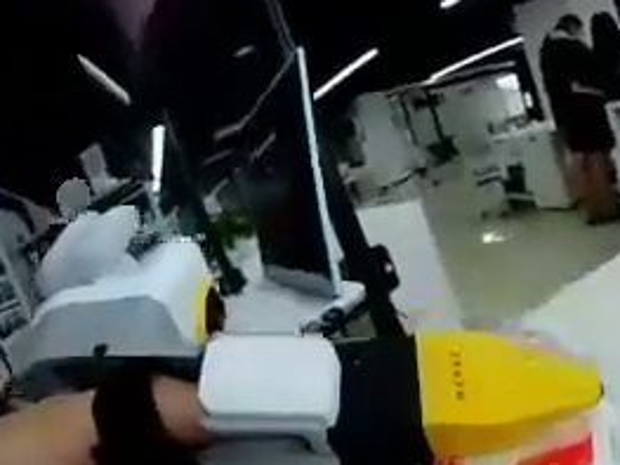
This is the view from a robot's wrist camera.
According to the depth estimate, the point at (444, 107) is five hundred twenty-three centimetres from the camera.
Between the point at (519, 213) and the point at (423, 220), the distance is two hundred sixty-two centimetres.
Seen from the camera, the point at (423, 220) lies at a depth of two hundred eleven centimetres.
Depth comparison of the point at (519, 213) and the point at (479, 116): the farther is the point at (479, 116).
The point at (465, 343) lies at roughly ten centimetres from the camera.
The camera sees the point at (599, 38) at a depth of two hundred eighty-one centimetres.
